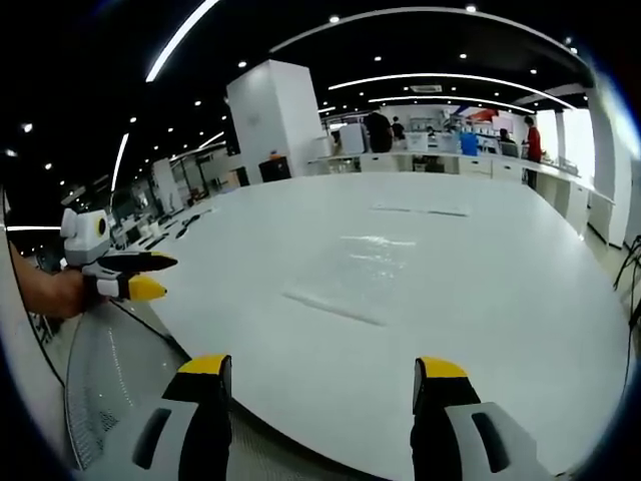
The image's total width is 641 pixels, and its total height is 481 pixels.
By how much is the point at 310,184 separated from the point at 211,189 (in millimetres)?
6008

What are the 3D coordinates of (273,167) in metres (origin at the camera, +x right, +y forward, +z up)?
(-0.668, 2.732, 1.264)

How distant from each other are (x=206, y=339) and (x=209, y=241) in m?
0.472

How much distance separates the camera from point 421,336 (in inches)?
8.75

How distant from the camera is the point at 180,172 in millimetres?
5061

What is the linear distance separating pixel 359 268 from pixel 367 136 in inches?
106.87

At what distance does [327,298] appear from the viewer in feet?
1.040

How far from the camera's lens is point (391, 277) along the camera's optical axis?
329mm

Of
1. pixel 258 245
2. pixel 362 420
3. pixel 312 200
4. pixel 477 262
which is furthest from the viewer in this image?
pixel 312 200

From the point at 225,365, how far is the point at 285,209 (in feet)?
2.344

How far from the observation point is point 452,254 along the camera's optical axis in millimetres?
344

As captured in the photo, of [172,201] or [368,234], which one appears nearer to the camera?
[368,234]

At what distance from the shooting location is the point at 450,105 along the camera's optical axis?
4.393m

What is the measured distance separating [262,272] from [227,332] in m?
0.157

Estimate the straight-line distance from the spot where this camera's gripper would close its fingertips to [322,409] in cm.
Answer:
10.6

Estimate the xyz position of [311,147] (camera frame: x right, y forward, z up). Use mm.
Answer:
(-154, 3100, 1783)

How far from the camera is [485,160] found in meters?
1.631

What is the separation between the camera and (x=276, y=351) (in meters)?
0.246

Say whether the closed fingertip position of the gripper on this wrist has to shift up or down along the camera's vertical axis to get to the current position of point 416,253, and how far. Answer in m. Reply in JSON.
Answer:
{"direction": "up", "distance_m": 0.065}

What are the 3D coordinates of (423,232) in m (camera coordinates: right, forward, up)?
(0.227, 0.432, 0.056)

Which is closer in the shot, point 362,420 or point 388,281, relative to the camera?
point 362,420

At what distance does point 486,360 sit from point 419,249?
0.255 metres

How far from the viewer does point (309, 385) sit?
0.198 meters

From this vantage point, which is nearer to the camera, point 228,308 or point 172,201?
point 228,308

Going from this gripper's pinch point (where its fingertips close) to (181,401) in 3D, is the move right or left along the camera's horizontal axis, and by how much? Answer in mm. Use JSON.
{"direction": "left", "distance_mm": 67}

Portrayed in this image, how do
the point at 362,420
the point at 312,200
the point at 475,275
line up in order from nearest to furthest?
the point at 362,420, the point at 475,275, the point at 312,200

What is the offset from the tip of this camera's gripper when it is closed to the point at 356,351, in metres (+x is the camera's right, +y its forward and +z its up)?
(0.029, 0.099, -0.053)
